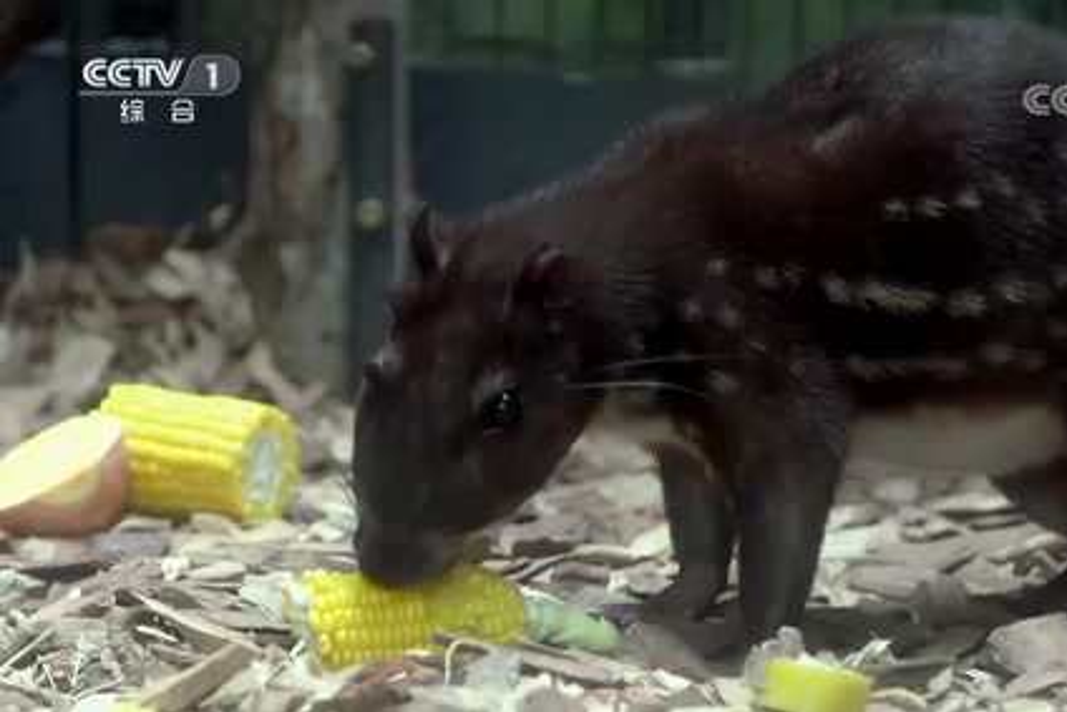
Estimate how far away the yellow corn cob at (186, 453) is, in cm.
447.3
